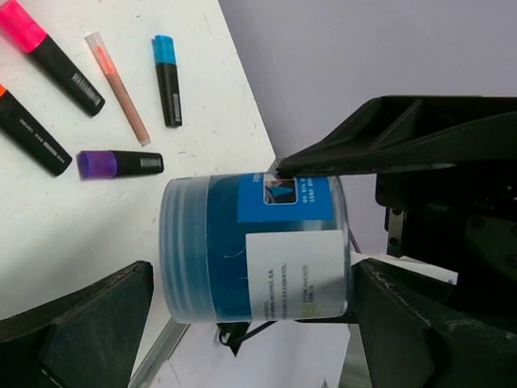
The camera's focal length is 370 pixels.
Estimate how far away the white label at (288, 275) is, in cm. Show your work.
Physical size ≈ 3.5 cm
Endpoints: (248, 277), (343, 273)
Size in pixels = √((343 - 248)² + (277 - 273)²) = 95 px
Depth = focal length · physical size / size in pixels = 370 · 3.5 / 95 = 13.6 cm
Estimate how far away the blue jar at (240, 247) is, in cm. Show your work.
Physical size ≈ 7.0 cm
Endpoints: (160, 250), (348, 243)
Size in pixels = √((348 - 160)² + (250 - 243)²) = 188 px
Depth = focal length · physical size / size in pixels = 370 · 7.0 / 188 = 13.8 cm
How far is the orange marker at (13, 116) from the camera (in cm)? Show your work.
Physical size ≈ 2.5 cm
Endpoints: (1, 129), (23, 106)
Size in pixels = √((23 - 1)² + (129 - 106)²) = 32 px
Depth = focal length · physical size / size in pixels = 370 · 2.5 / 32 = 28.9 cm
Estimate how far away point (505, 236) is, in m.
0.171
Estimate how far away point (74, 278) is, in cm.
34.2
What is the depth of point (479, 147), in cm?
13.9
